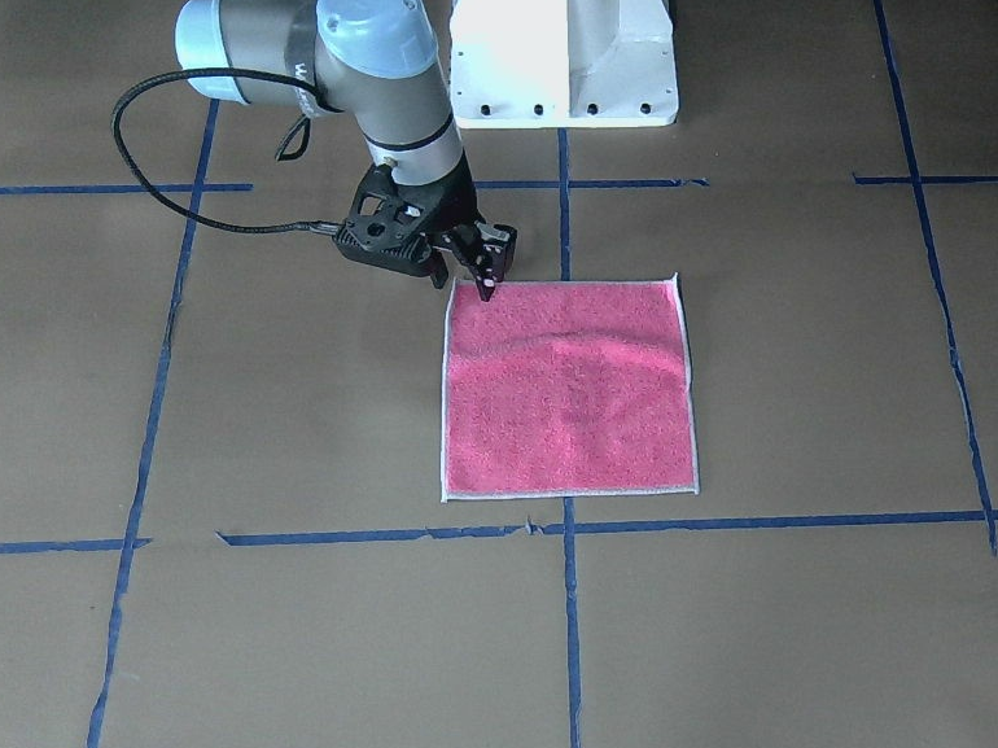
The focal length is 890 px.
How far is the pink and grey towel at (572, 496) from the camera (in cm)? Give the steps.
Edge pixels: (443, 502), (700, 491)
Physical span ≈ 24.2 cm
Apparent span = √((700 - 443)² + (502 - 491)²) = 257 px
Distance from the camera = focal length · physical span / apparent span = 890 · 24.2 / 257 = 83.8 cm
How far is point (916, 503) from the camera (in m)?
0.857
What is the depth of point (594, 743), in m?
0.756
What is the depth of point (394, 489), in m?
0.842
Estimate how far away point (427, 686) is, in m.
0.773
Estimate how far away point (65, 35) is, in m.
1.060
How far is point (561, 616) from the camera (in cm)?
80.4
